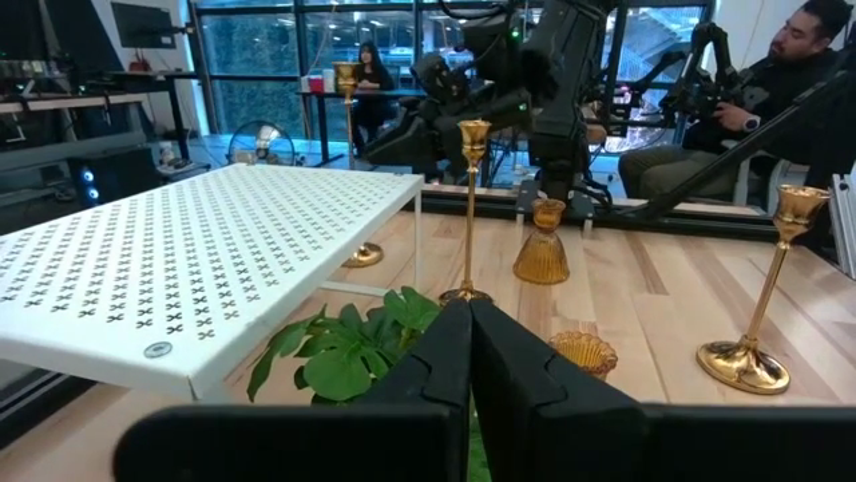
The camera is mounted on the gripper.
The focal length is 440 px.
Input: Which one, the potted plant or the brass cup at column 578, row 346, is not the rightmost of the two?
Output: The potted plant.
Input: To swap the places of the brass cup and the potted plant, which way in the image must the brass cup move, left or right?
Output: Left.
